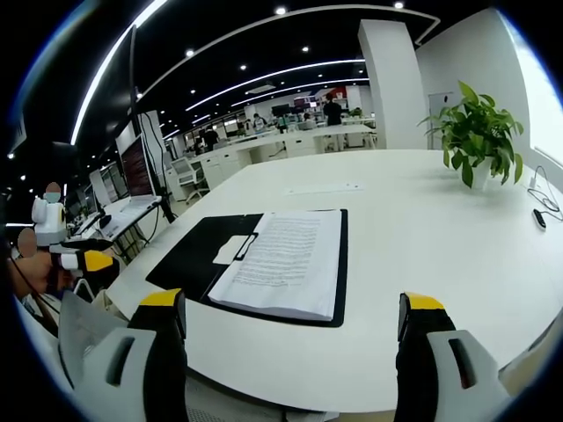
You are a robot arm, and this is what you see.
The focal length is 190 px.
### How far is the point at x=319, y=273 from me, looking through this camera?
About 289 mm from the camera.

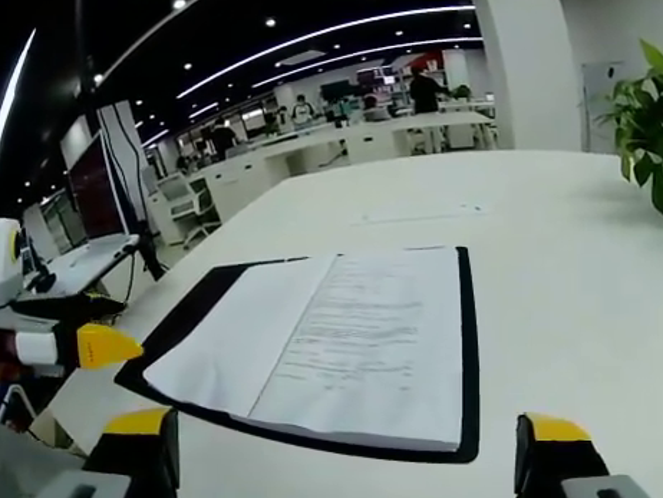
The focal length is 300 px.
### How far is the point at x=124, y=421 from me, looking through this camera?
About 72 mm from the camera.

